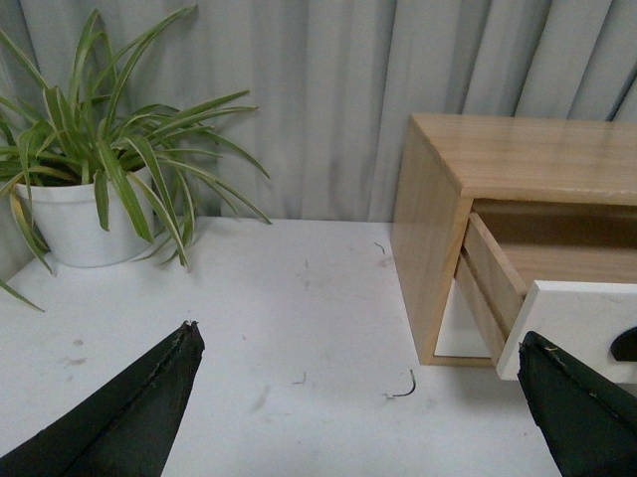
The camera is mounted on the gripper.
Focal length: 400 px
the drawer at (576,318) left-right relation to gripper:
right
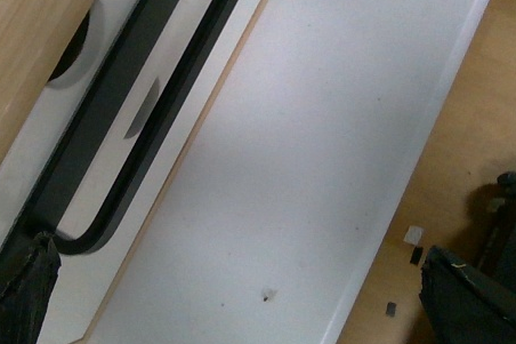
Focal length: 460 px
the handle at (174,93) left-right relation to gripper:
left
